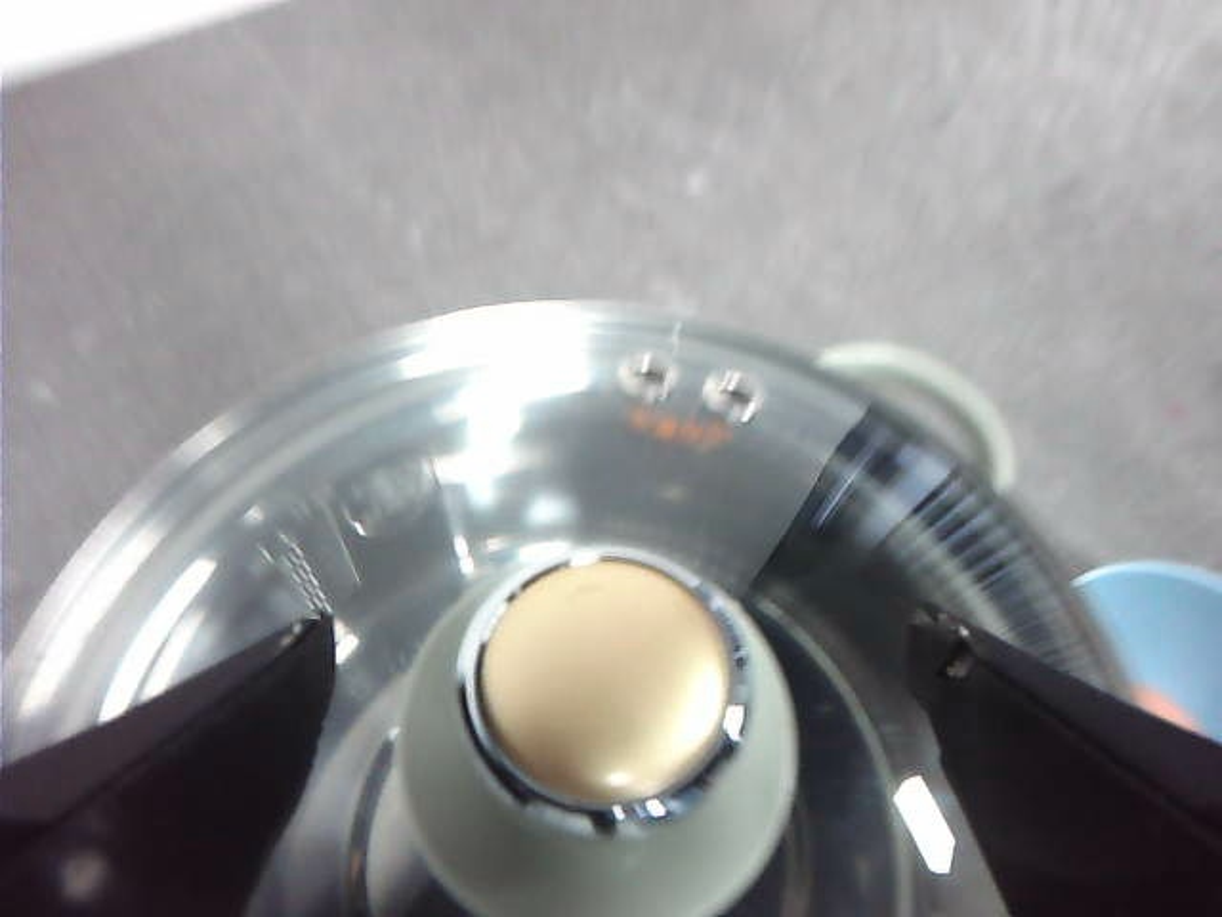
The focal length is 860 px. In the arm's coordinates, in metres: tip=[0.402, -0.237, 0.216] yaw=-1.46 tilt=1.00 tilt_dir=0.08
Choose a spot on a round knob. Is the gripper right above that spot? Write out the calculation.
Round knob: at (604, 667)
Going straight down, the gripper lands at: (623, 644)
Offset right in the picture ≈ -0.003 m
Offset up in the picture ≈ -0.004 m
Picture right, in the arm's axes = (cos(yaw), sin(yaw)) = (cos(-1.46), sin(-1.46)) = (0.111, -0.994)
Picture up, in the arm's axes = (-sin(yaw), cos(yaw)) = (0.994, 0.111)
Move = offset right · picture right + offset up · picture up = -0.003 · (0.111, -0.994) + (-0.004) · (0.994, 0.111) = (-0.004, 0.003) m
Goal = tip + move = (0.402, -0.237) + (-0.004, 0.003) = (0.398, -0.234) m
Distance to move = √((-0.004)² + 0.003²) = 0.005 m
Lined up (within 0.02 m)? 0.005 < 0.02, so yes
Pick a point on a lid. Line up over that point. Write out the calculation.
Lid: at (485, 444)
Going straight down, the gripper lands at: (623, 644)
Offset right in the picture ≈ -0.035 m
Offset up in the picture ≈ 0.090 m
Picture right, in the arm's axes = (cos(yaw), sin(yaw)) = (cos(-1.46), sin(-1.46)) = (0.111, -0.994)
Picture up, in the arm's axes = (-sin(yaw), cos(yaw)) = (0.994, 0.111)
Move = offset right · picture right + offset up · picture up = -0.035 · (0.111, -0.994) + 0.090 · (0.994, 0.111) = (0.086, 0.045) m
Goal = tip + move = (0.402, -0.237) + (0.086, 0.045) = (0.488, -0.192) m
Distance to move = √(0.086² + 0.045²) = 0.097 m
Lined up already (within 0.02 m)? 0.097 ≥ 0.02, so no
